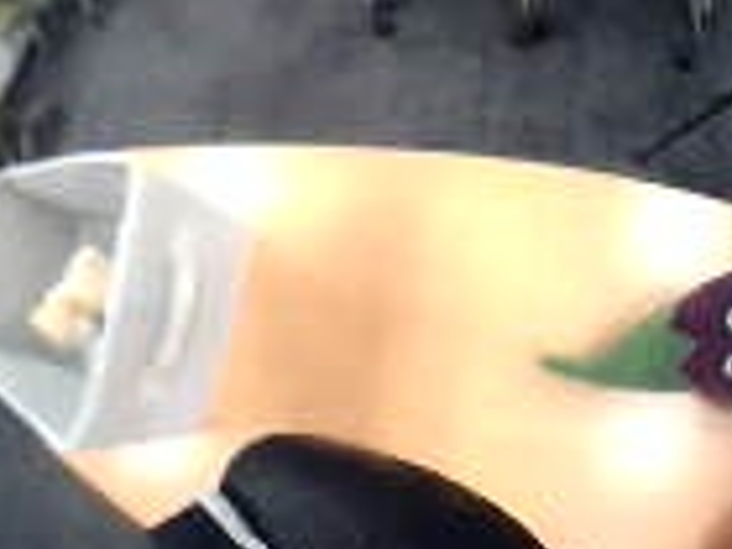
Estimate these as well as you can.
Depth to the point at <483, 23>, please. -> 127 cm
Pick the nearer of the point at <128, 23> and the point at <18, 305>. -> The point at <18, 305>
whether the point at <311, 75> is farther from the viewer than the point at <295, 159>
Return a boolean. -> True
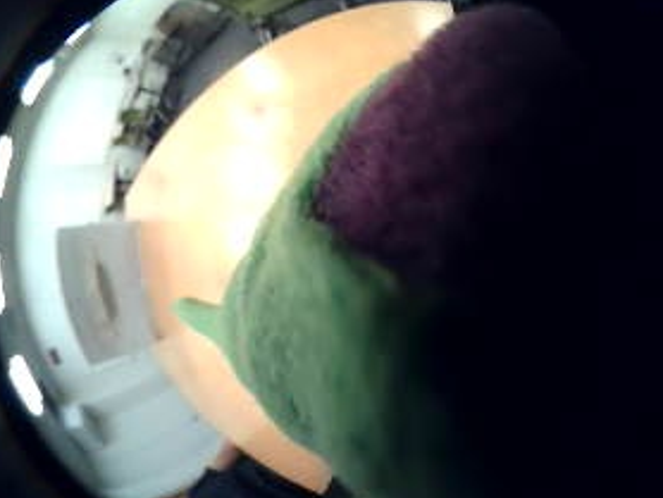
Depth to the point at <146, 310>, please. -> 21 cm
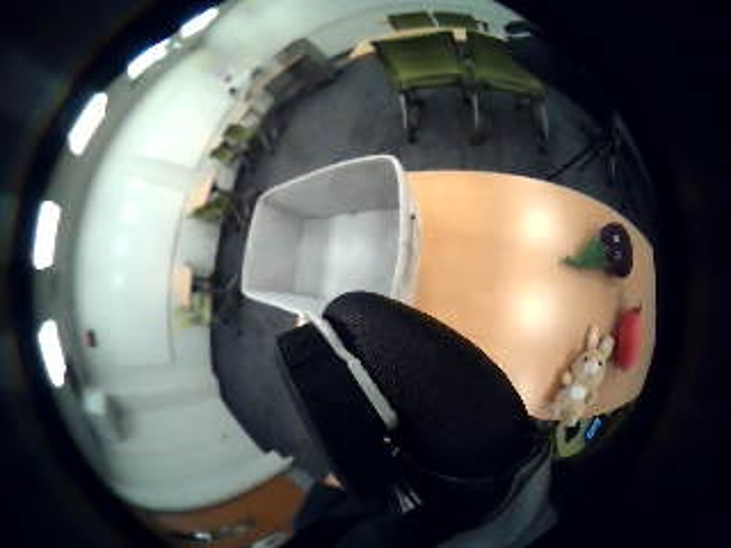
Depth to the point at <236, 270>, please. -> 222 cm
